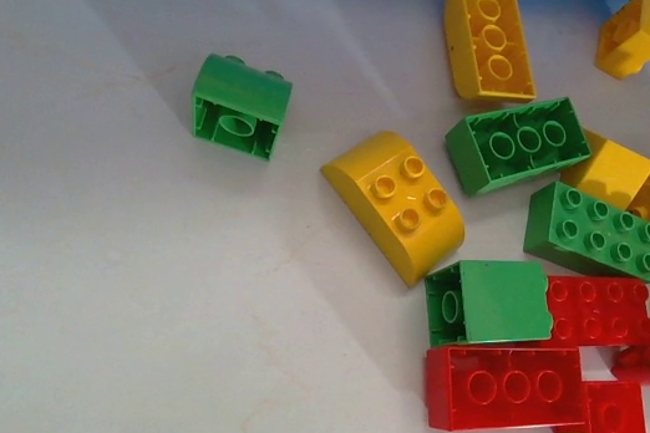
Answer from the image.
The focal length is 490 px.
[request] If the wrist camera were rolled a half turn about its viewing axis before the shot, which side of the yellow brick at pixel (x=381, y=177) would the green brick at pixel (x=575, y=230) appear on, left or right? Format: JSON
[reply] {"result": "left"}
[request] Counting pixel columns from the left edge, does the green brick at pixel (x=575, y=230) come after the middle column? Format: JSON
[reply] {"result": "yes"}
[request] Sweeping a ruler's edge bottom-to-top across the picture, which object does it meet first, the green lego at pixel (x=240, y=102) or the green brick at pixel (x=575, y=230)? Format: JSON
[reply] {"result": "the green brick"}
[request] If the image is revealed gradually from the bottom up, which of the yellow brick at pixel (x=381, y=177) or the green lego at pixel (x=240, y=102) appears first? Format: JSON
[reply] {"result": "the yellow brick"}
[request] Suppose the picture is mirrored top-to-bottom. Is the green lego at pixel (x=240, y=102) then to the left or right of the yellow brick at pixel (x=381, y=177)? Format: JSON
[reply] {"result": "left"}
